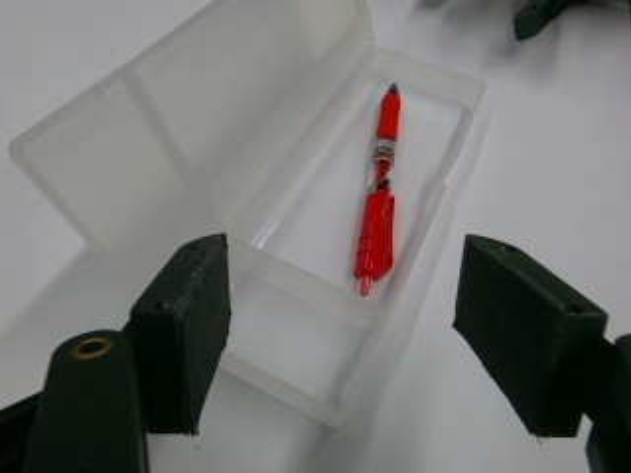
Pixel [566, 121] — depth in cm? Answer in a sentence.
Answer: In camera coordinates, pixel [566, 121] has a depth of 27.1 cm.
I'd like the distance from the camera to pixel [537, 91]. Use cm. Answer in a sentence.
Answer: The distance between the lens and pixel [537, 91] is 28.8 cm.
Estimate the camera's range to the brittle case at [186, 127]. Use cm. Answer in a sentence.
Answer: The camera's distance to the brittle case at [186, 127] comes out to 15.0 cm.
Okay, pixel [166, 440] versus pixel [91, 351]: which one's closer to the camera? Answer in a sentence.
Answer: When pixel [166, 440] and pixel [91, 351] are compared by distance to the camera, the closer is pixel [91, 351].
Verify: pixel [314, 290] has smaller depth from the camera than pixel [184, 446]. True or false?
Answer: false
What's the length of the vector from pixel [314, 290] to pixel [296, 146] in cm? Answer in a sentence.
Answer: distance from pixel [314, 290] to pixel [296, 146] is roughly 9.0 cm
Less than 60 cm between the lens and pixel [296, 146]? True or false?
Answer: true
